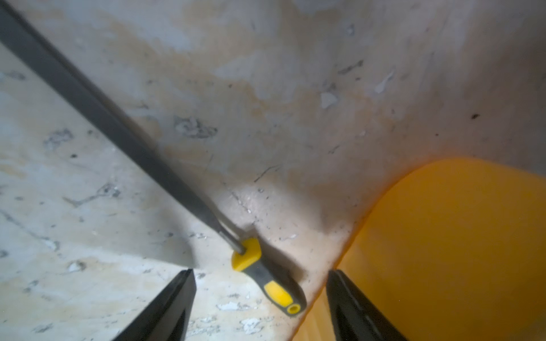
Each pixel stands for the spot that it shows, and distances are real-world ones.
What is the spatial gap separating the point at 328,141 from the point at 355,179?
0.093 feet

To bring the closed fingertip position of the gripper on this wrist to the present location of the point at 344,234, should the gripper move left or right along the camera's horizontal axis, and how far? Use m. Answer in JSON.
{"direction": "right", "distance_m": 0.049}

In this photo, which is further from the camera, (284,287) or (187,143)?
(284,287)

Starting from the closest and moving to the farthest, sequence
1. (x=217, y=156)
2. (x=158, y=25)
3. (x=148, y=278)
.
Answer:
(x=158, y=25) → (x=217, y=156) → (x=148, y=278)

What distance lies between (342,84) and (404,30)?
28 mm

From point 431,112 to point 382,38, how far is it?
0.045 m

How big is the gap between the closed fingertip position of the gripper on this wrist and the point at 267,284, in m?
0.011

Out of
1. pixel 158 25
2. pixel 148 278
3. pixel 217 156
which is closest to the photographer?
pixel 158 25

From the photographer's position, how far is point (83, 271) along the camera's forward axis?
0.293 ft

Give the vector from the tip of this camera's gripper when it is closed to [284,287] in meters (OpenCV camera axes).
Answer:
(0.011, 0.011, 0.012)

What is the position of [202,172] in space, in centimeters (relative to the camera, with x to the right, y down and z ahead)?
(-2.6, 0.1, 8.0)

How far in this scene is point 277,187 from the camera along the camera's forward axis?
0.092 metres

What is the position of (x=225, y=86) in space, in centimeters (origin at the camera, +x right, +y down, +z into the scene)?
(-1.4, -2.8, 6.7)

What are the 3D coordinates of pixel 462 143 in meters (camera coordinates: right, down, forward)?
(0.108, -0.014, 0.104)

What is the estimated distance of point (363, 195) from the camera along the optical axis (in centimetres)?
10.6

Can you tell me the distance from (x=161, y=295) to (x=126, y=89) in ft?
0.235

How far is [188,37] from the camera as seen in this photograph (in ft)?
0.193

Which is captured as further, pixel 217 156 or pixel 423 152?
pixel 423 152

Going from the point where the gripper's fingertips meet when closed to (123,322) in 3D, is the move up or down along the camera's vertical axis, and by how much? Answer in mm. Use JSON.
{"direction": "down", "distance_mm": 33}

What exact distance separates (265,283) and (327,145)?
75 millimetres

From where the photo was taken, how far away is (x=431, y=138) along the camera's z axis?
0.322 ft

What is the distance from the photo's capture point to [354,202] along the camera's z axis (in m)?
0.107

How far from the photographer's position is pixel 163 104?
0.066 m

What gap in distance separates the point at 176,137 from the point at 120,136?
1.8cm

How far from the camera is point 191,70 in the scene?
2.48 inches

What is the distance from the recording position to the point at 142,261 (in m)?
0.094

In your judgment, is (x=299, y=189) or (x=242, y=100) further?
(x=299, y=189)
